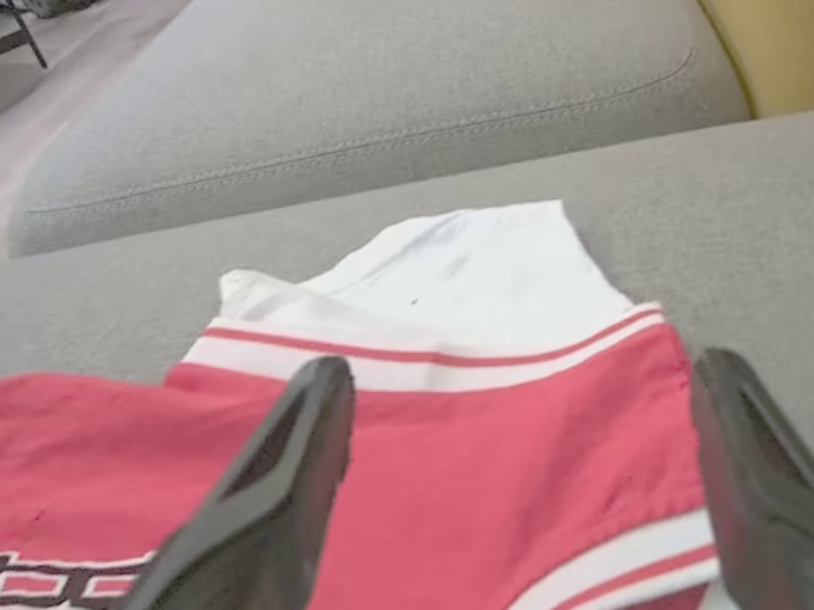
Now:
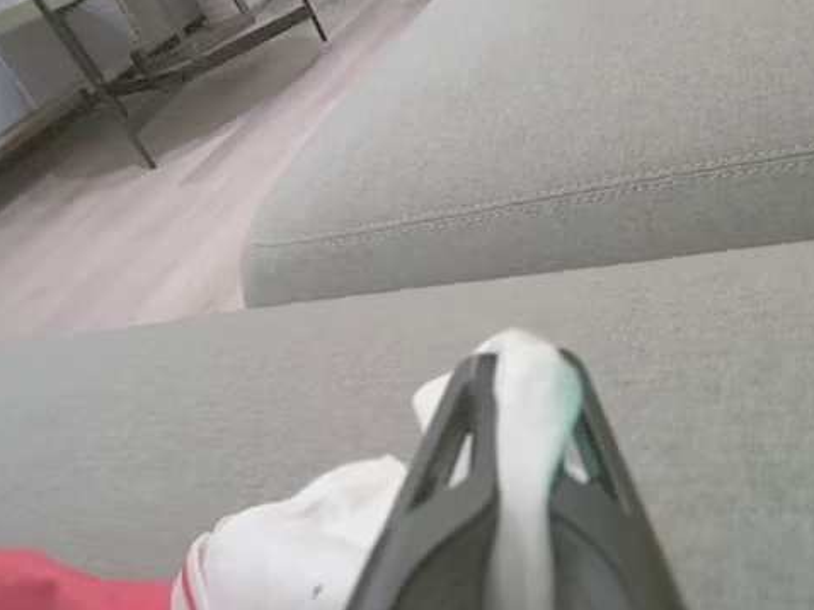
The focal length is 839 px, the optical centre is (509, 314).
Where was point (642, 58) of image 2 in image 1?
[401, 42]
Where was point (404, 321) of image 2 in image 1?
[215, 225]
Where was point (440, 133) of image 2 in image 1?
[218, 104]
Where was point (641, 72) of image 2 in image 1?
[400, 52]
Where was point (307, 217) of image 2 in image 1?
[84, 182]
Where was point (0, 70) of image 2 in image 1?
out of view
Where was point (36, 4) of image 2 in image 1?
out of view
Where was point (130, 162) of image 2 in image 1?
out of view
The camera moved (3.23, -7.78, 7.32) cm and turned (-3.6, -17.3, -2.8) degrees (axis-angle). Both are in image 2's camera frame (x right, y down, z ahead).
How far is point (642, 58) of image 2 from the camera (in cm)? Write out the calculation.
Same point in image 1: (401, 42)
Lens distortion: small
Corrected for the turn = (401, 42) rotated by (3.6, 17.3, 2.8) degrees = (672, -20)
Parallax in y = -20 - 58 = -78 px
Pixels from centre = -20 - 314 = -334 px
Depth = (focal length · move down - pixels from centre · move ahead) / parallax = (839 · (-7.78) - (-334) · 7.32) / (-78) = (-6527.42 - (-2444.88)) / (-78) = -4082.54 / (-78) = 52.3 cm
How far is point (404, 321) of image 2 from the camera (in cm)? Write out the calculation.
Same point in image 1: (215, 225)
Lens distortion: small
Corrected for the turn = (215, 225) rotated by (3.6, 17.3, 2.8) degrees = (484, 170)
Parallax in y = 170 - 321 = -151 px
Pixels from centre = 170 - 314 = -144 px
Depth = (focal length · move down - pixels from centre · move ahead) / parallax = (839 · (-7.78) - (-144) · 7.32) / (-151) = (-6527.42 - (-1054.08)) / (-151) = -5473.34 / (-151) = 36.2 cm
